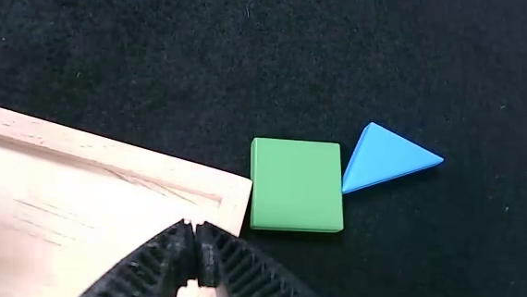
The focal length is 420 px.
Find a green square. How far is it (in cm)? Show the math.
Pixel: (295, 174)
Endpoints: (296, 141), (296, 229)
Size in the image = 229 - 141 = 88 px
True size: about 3.6 cm
Distance from the camera = focal length * true size / size in the image = 420 * 3.6 / 88 = 17.2 cm
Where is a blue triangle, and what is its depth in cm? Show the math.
Pixel: (384, 156)
Endpoints: (376, 123), (393, 177)
Size in the image = sqrt((393 - 376)^2 + (177 - 123)^2) = 57 px
True size: about 2.3 cm
Distance from the camera = focal length * true size / size in the image = 420 * 2.3 / 57 = 16.9 cm
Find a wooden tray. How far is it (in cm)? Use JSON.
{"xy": [46, 202], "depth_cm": 15.8}
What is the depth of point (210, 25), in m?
0.187
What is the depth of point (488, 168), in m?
0.186
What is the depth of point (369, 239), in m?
0.171
